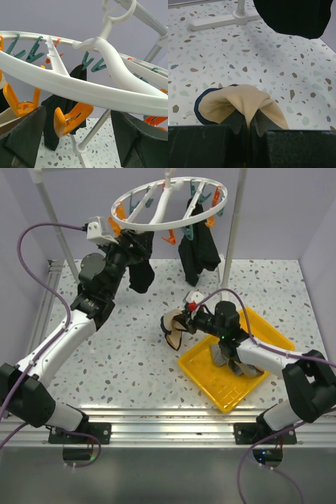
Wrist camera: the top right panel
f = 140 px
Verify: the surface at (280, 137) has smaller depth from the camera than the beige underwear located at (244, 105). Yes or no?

yes

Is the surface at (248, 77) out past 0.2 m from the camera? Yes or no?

yes

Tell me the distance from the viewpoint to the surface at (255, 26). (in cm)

The surface at (255, 26) has a depth from the camera of 50.7 cm.

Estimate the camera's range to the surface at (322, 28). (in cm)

From the viewpoint of this photo, the surface at (322, 28) is 26.9 cm away.

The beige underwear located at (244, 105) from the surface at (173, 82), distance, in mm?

In the real scene, the beige underwear located at (244, 105) and the surface at (173, 82) are separated by 298 mm, point to point.

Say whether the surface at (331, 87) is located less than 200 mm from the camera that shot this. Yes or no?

no

